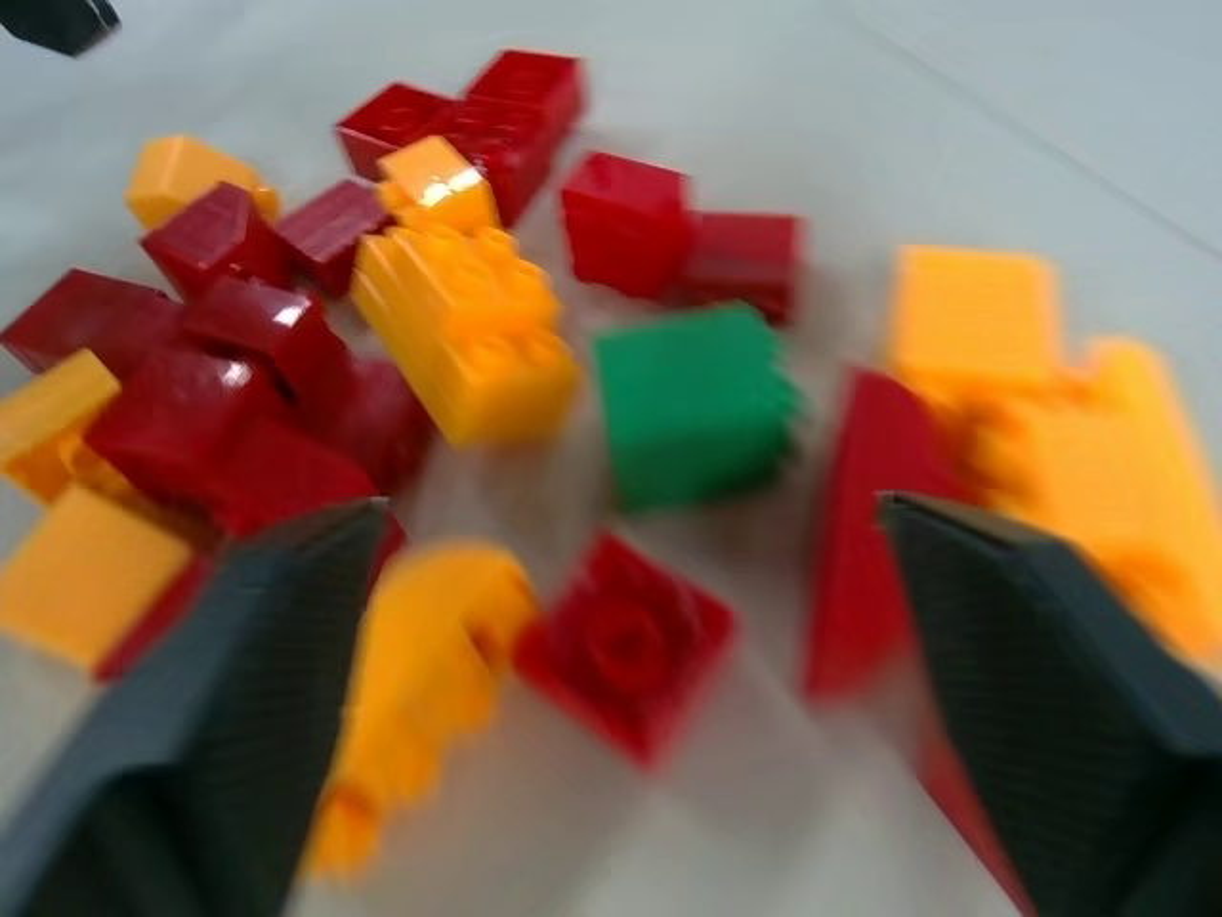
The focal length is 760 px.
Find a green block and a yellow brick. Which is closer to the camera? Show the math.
Green block: pixel (697, 400), depth ~ 15.0 cm
Yellow brick: pixel (180, 167), depth ~ 22.5 cm
Compare the depths: 15.0 < 22.5
Closer to the camera: green block
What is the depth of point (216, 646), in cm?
6.2
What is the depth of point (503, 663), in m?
0.136
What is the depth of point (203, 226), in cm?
20.7
